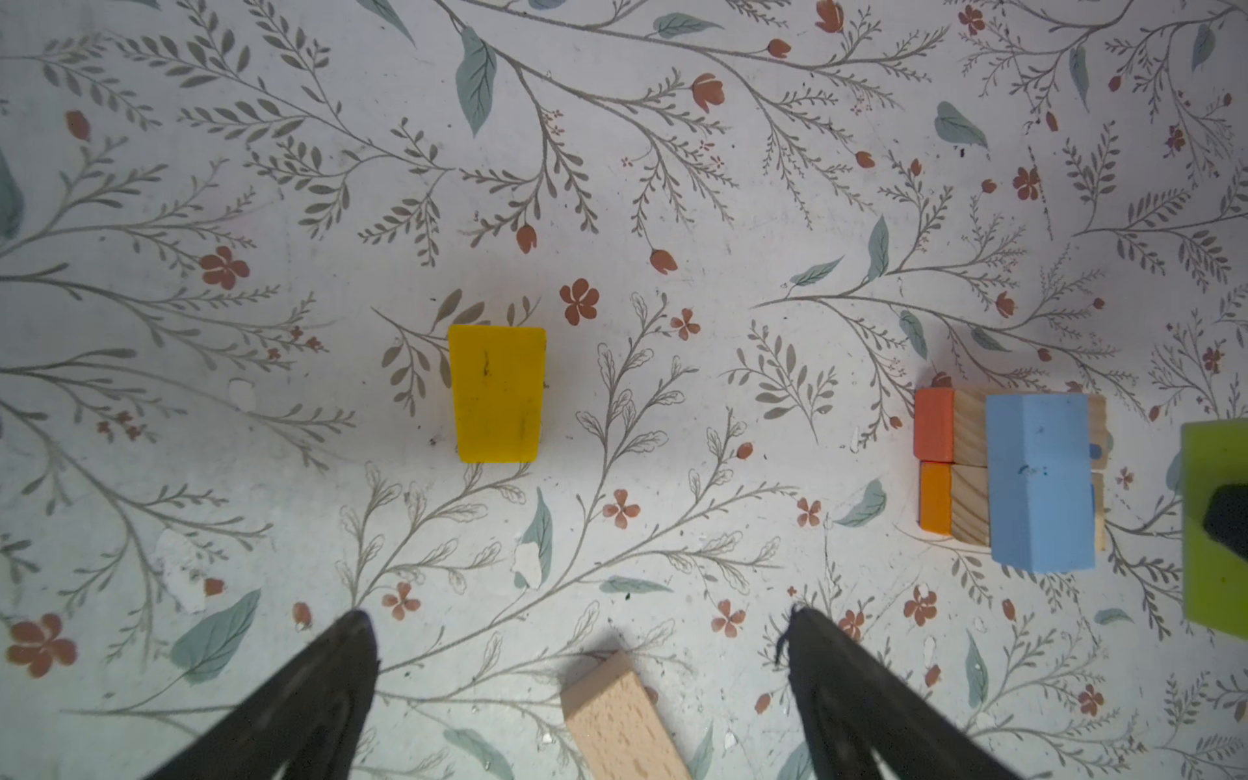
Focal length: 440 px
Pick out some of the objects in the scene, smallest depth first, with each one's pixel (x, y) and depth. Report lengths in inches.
- yellow block: [498, 373], 5.5 in
- wooden block: [609, 714], 6.2 in
- blue block: [1042, 515], 6.2 in
- wooden block: [970, 502], 7.0 in
- wooden block: [969, 432], 7.0 in
- wooden block: [1098, 431], 7.2 in
- orange block: [936, 478], 7.5 in
- orange block: [934, 410], 7.6 in

